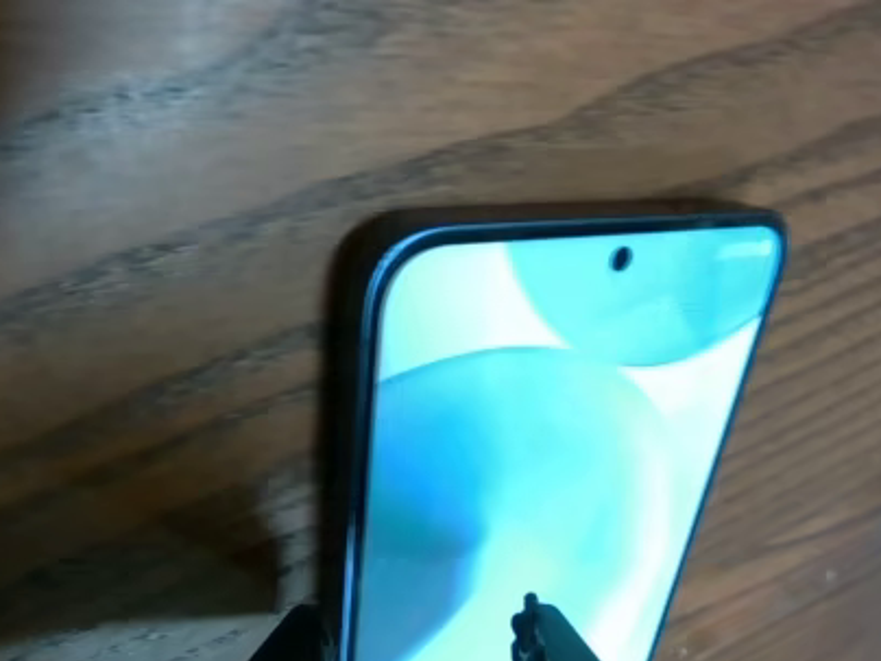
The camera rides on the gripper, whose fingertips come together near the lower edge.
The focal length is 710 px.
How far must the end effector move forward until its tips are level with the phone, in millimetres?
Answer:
About 18mm
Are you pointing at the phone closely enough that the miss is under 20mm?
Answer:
No
